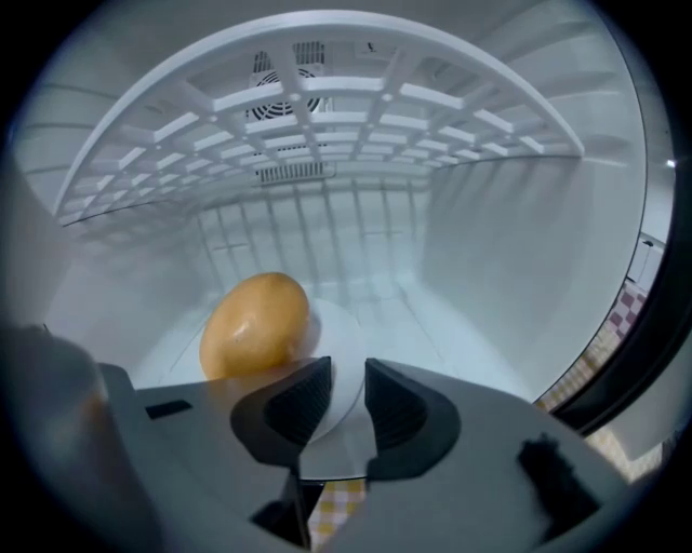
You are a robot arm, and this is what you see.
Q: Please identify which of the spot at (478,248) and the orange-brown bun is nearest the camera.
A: The orange-brown bun
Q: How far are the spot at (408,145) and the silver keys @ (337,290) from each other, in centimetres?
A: Not in frame
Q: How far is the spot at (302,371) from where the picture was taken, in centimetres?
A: 8.0 centimetres
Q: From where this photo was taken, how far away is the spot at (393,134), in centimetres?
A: 8.7 centimetres
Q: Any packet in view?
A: No
